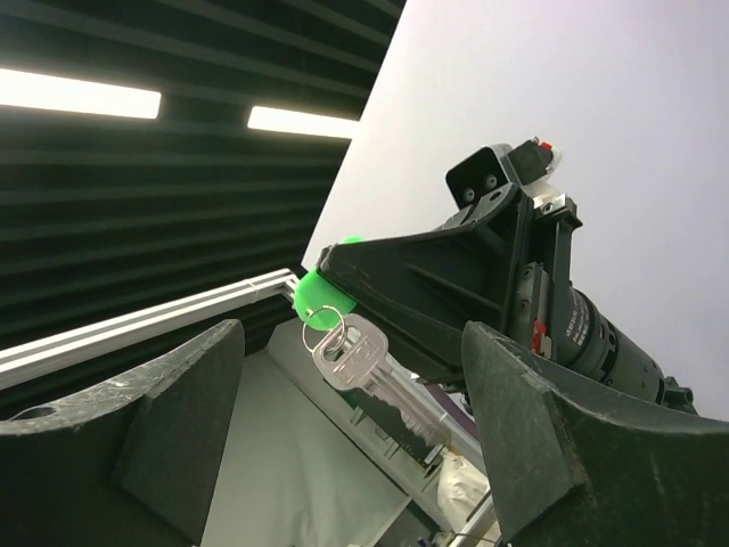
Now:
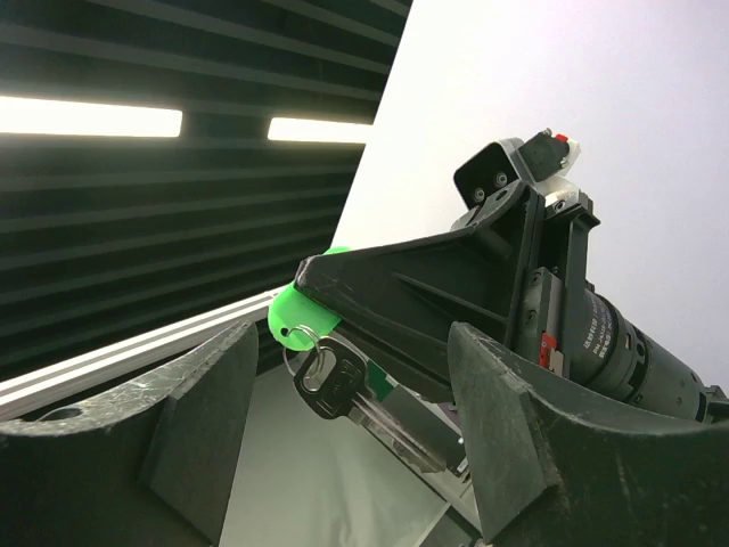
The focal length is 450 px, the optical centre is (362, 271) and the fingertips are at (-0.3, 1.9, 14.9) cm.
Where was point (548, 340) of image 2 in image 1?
[539, 326]
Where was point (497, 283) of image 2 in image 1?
[492, 275]
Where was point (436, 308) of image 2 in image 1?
[441, 296]
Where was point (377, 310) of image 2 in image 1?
[391, 296]
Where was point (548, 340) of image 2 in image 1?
[539, 326]
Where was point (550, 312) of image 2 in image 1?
[540, 303]
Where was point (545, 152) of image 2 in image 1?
[532, 158]
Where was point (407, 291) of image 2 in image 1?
[415, 279]
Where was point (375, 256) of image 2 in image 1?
[388, 247]
